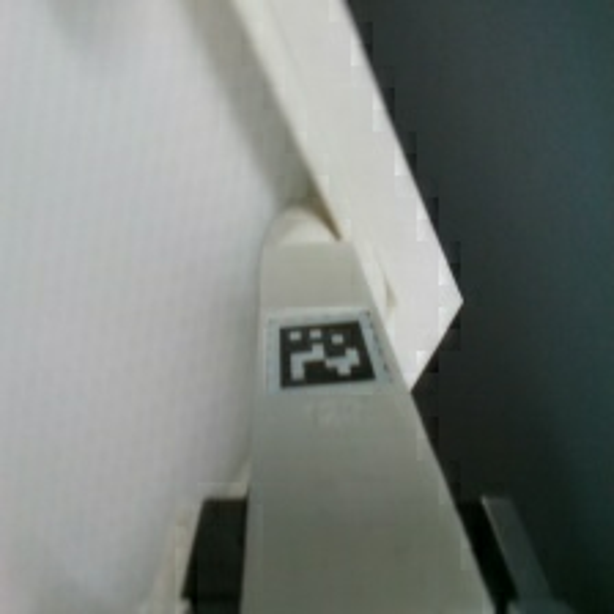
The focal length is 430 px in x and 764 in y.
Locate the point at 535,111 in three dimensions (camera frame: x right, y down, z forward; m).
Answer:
(0.103, -0.050, 0.201)

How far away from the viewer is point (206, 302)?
7.08 inches

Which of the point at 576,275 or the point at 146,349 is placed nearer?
the point at 146,349

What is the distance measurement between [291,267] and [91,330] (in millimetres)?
95

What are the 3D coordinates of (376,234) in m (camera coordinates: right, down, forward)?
(0.025, -0.015, 0.165)

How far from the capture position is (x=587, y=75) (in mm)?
204

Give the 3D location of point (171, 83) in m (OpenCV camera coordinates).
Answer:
(-0.053, -0.047, 0.165)

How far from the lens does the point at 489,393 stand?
218 mm

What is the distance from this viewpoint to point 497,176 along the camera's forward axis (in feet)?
0.661

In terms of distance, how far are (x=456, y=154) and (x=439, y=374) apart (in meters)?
0.059

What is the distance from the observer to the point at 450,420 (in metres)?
0.215

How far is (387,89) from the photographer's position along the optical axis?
185 millimetres

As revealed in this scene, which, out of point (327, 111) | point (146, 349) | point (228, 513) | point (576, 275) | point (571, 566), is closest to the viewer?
point (228, 513)

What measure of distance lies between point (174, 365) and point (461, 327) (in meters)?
0.133

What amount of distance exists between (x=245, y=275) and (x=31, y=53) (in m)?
0.088

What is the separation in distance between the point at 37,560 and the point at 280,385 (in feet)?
0.490

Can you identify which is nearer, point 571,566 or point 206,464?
point 206,464

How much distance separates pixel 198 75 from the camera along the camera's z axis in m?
0.166

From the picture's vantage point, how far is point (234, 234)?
17.8cm

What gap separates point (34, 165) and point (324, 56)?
0.357 feet

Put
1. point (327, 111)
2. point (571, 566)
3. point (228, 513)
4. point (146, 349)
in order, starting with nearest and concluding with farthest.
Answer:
point (228, 513)
point (327, 111)
point (146, 349)
point (571, 566)

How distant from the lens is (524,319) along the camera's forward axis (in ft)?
0.708

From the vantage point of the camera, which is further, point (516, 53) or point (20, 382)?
point (516, 53)
